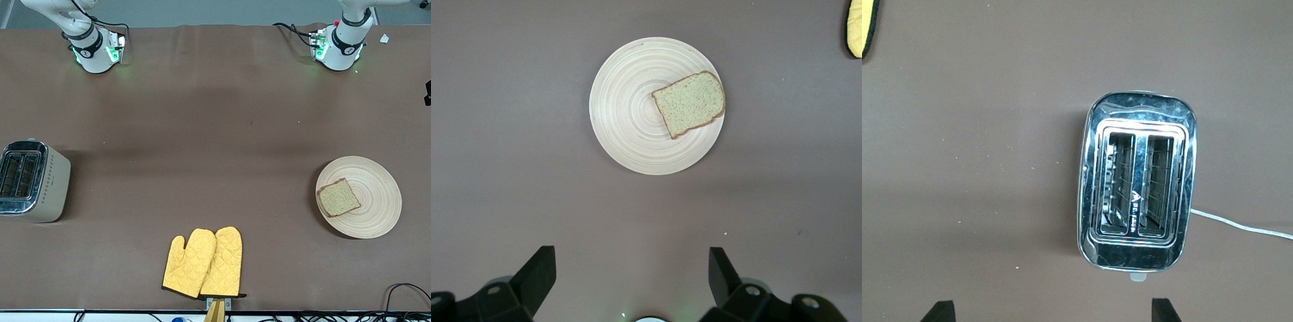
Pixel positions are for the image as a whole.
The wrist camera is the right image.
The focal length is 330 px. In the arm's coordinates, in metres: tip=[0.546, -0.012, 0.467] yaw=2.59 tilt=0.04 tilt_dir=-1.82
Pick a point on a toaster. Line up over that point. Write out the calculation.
Toaster: at (1137, 192)
Where the gripper would land: (1070, 196)
Error right in the image ~ 0.094 m
Error up in the image ~ 0.025 m
Image right, in the arm's axes = (cos(yaw), sin(yaw)) = (cos(2.59), sin(2.59)) = (-0.852, 0.524)
Image up, in the arm's axes = (-sin(yaw), cos(yaw)) = (-0.524, -0.852)
Move = error right * image right + error up * image up = 0.094 * (-0.852, 0.524) + 0.025 * (-0.524, -0.852) = (-0.093, 0.028) m
Target = tip + move = (0.546, -0.012) + (-0.093, 0.028) = (0.453, 0.016) m
Length of the move = sqrt((-0.093)**2 + 0.028**2) = 0.097 m
Lined up before the move (within 0.02 m)? 0.097 >= 0.02, so no
